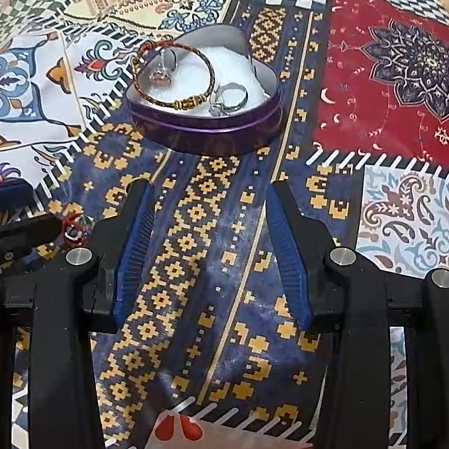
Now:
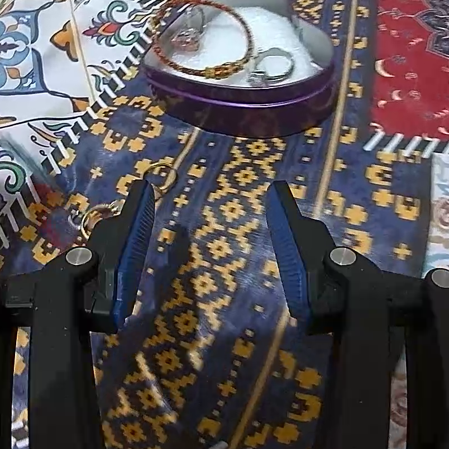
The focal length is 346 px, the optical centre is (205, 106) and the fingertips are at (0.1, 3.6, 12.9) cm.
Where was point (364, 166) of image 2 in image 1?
[304, 177]
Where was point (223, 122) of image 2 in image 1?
[190, 144]
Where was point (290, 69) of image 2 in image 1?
[244, 100]
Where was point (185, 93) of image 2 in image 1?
[159, 121]
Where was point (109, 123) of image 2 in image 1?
[99, 146]
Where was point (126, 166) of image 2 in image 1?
[113, 181]
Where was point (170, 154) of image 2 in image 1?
[148, 171]
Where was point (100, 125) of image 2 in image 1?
[91, 148]
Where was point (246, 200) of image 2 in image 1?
[207, 205]
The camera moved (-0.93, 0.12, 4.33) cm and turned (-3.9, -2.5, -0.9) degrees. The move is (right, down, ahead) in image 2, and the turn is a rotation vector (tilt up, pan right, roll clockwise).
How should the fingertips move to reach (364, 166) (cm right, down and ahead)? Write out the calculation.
Same point in image 1: (304, 177)
Lens distortion: too large to triangulate
Estimated depth ~ 14.7 cm
Right of the camera ~ 7.4 cm
Down from the camera ~ 2.8 cm
From the fingertips = (right, down, depth) - fingertips = (7.4, 2.8, 14.7) - (0.1, 3.6, 12.9) = (7.3, -0.8, 1.8) cm
Between the fingers? no
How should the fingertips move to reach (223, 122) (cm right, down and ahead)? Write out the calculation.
Same point in image 1: (190, 144)
Lens distortion: small
Corrected for the turn = (190, 144) rotated by (3.9, 2.5, 0.9) degrees = (205, 120)
Parallax in x = 205 - 223 = -18 px
Pixels from centre = 205 - 205 = 0 px
Depth = (focal length * move right - pixels from centre * move ahead) / parallax = (346 * (-0.93) - 0 * 4.33) / (-18) = (-321.78 - 0) / (-18) = -321.78 / (-18) = 17.9 cm
Right of the camera = (x - centre x) * depth / focal length = (223 - 205) * 17.9 / 346 = 0.9 cm
Down from the camera = (y - centre y) * depth / focal length = (122 - 106) * 17.9 / 346 = 0.8 cm
From the fingertips = (right, down, depth) - fingertips = (0.9, 0.8, 17.9) - (0.1, 3.6, 12.9) = (0.8, -2.8, 5.0) cm
Between the fingers? no
